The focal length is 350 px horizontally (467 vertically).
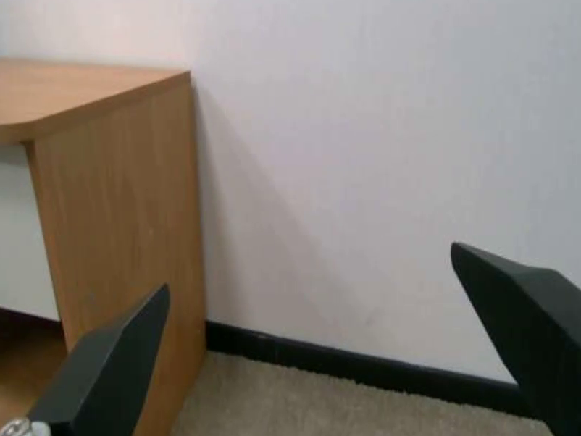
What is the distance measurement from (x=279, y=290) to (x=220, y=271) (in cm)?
12.1

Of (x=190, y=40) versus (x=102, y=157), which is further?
(x=190, y=40)

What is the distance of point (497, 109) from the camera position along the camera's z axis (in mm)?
507

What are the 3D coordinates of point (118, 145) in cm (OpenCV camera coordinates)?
(-20.5, -6.5, 41.5)

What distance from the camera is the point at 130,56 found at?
60.3 cm

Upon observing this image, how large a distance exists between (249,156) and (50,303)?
13.41 inches

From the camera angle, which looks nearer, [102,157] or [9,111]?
[9,111]

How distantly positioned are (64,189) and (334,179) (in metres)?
0.387

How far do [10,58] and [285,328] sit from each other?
0.643m

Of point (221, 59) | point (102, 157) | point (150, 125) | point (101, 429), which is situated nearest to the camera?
point (101, 429)

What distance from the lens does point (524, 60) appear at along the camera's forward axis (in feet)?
1.581

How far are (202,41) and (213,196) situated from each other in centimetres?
20.1

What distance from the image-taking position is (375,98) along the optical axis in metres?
0.540

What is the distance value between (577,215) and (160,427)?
2.288 feet

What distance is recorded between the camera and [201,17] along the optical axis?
0.559m

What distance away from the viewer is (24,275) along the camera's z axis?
0.356 m

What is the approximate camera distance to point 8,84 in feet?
1.469

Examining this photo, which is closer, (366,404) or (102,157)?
(102,157)

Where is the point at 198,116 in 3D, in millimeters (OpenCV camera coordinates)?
(-159, -132, 609)

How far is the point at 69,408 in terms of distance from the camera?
76 millimetres

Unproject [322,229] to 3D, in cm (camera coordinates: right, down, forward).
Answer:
(5.6, 1.6, 62.2)

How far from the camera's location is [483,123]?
1.695 ft

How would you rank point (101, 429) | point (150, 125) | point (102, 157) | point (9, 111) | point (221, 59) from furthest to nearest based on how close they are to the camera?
point (221, 59) → point (150, 125) → point (102, 157) → point (9, 111) → point (101, 429)
